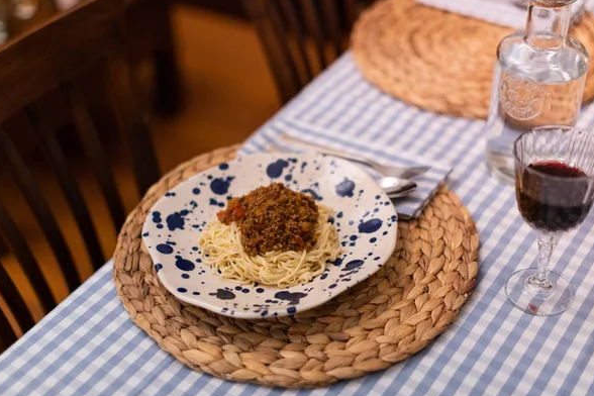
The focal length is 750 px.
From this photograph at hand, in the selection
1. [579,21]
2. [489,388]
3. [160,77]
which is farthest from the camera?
[160,77]

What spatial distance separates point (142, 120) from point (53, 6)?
1.09 metres

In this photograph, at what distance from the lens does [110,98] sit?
1.37 meters

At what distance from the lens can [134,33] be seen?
255 cm

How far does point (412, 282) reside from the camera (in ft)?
3.19

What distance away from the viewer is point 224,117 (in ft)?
9.27

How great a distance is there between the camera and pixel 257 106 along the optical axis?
2.86 metres

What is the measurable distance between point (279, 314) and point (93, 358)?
0.24 meters

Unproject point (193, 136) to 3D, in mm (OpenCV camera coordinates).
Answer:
(-380, -225, 2743)

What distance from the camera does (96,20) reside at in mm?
1270

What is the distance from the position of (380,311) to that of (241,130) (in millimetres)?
1873

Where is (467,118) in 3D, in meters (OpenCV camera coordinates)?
(0.30, -0.14, 1.31)

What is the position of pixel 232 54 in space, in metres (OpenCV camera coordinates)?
(-0.27, -0.61, 3.19)

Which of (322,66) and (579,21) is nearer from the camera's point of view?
(579,21)

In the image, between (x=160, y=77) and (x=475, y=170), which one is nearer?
(x=475, y=170)

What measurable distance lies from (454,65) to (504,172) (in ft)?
1.00

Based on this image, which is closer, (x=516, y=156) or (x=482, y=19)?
(x=516, y=156)

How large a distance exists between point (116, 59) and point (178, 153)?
52.0 inches

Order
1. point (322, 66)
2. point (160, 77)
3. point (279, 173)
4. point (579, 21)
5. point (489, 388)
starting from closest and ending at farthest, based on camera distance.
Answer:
1. point (489, 388)
2. point (279, 173)
3. point (579, 21)
4. point (322, 66)
5. point (160, 77)

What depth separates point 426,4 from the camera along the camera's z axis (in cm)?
155

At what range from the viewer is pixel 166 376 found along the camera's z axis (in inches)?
34.6

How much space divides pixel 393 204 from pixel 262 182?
201mm

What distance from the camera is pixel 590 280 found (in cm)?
99
